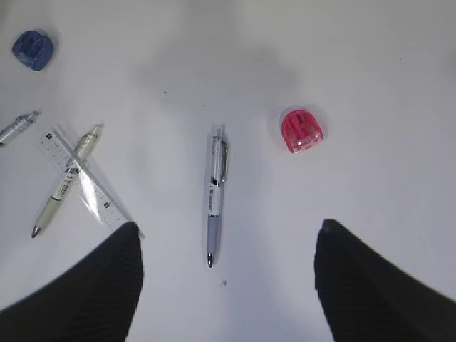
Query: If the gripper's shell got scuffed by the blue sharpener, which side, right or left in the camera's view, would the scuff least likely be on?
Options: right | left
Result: right
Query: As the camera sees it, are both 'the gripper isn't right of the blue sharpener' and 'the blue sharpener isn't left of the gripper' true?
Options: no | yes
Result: no
